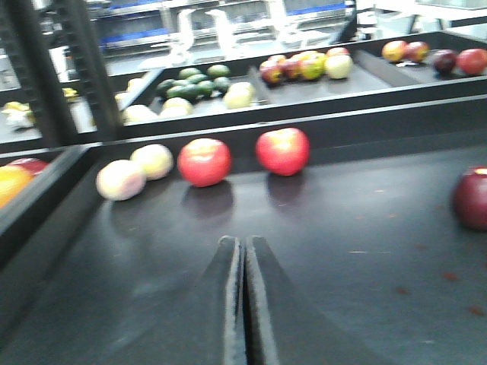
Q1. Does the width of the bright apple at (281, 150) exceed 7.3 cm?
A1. Yep.

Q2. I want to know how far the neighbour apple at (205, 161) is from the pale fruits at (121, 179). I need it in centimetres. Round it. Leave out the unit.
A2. 16

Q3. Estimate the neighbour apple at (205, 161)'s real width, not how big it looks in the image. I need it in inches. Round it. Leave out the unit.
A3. 4

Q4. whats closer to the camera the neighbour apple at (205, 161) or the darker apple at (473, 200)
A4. darker apple

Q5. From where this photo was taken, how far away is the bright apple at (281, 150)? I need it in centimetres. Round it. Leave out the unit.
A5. 71

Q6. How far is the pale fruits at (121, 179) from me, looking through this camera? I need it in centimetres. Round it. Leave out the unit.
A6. 71

